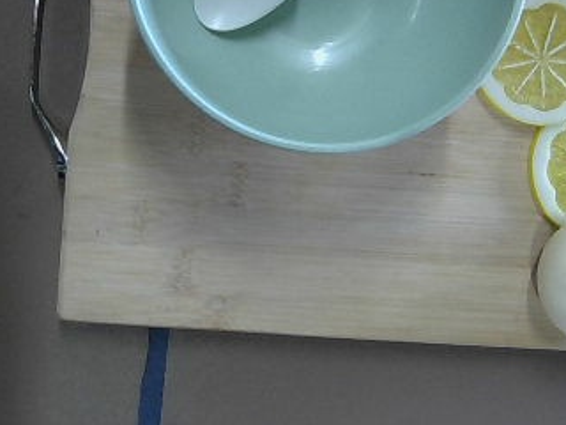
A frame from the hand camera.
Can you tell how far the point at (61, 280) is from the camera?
341 mm
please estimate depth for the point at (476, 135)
363 mm
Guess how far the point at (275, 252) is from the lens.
354 mm
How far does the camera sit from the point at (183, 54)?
291 mm
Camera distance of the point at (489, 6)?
293 mm
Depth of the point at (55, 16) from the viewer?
336 mm
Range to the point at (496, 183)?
366 mm
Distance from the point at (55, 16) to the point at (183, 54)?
79 mm
